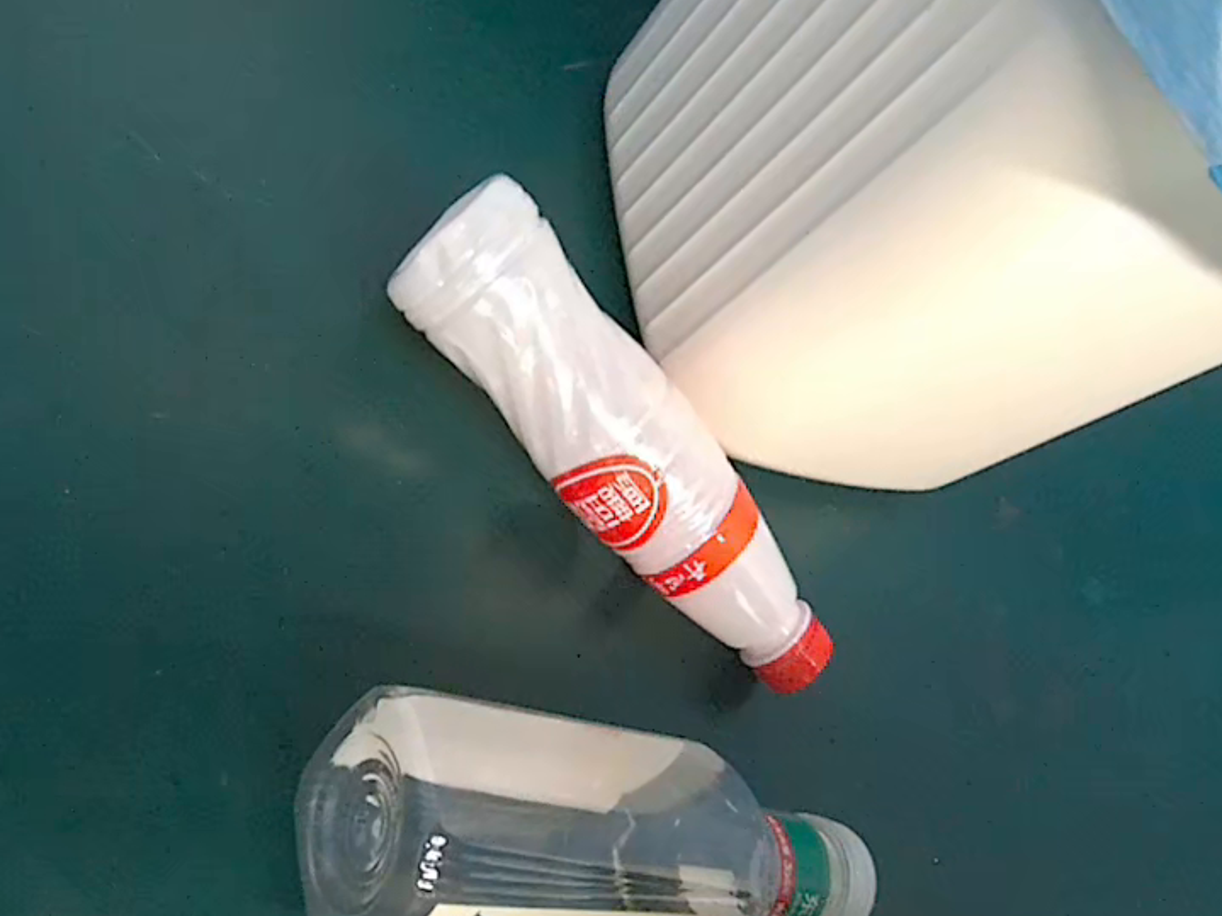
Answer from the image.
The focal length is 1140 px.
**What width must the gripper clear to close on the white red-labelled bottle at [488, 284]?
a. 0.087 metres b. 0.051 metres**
b.

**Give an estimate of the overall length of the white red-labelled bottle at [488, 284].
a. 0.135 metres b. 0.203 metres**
b.

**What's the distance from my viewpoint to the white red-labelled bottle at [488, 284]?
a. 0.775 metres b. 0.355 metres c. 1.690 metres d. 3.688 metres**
b.

